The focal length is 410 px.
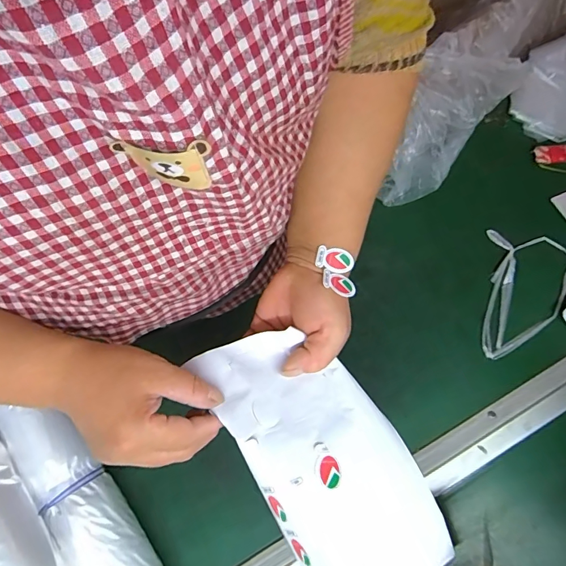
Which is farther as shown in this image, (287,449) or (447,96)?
(447,96)

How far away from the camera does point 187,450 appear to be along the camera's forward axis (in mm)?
294

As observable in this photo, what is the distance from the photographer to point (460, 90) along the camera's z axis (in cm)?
47.1

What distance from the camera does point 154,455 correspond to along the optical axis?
280 mm

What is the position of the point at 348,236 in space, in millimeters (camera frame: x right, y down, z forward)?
(52, -38, 333)

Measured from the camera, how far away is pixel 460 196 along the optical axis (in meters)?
0.544

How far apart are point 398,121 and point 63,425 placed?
0.413 metres

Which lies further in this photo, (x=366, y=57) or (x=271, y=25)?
(x=366, y=57)

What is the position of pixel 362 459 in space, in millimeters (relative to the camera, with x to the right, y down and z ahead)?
(55, 123, 295)

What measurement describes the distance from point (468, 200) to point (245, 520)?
46.1 centimetres

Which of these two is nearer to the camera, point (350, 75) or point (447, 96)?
point (350, 75)

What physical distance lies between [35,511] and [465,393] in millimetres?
431

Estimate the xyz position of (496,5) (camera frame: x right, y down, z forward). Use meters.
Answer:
(0.280, -0.366, 0.539)

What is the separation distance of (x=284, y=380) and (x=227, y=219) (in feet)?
0.451

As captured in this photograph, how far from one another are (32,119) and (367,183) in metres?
0.243

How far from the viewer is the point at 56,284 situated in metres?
0.243

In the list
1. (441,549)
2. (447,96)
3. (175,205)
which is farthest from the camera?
(447,96)

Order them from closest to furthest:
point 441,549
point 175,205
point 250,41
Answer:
1. point 250,41
2. point 175,205
3. point 441,549

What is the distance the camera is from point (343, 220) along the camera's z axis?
0.331m

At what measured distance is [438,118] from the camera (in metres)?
0.469

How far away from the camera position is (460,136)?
1.556 feet

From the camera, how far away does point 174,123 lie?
16.7 cm

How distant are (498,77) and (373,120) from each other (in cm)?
29.7
